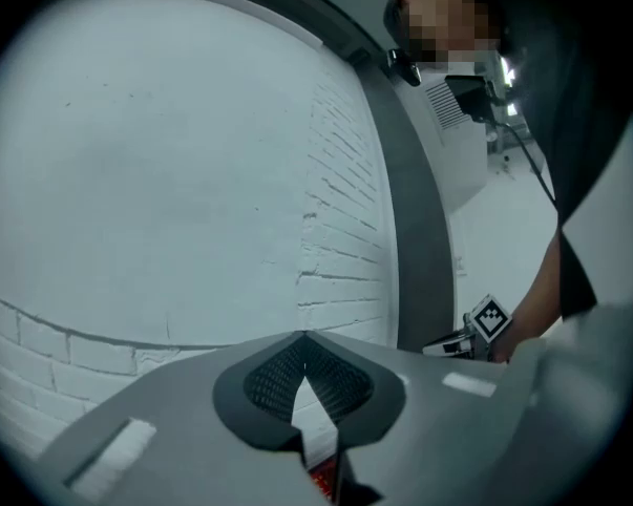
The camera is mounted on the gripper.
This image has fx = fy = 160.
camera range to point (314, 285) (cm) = 34.2
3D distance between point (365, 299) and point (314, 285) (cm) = 21.7
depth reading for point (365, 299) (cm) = 47.1
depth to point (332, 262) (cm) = 39.3
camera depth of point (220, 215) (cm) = 23.0
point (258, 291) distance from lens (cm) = 25.5
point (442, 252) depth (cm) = 50.6
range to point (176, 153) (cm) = 18.4
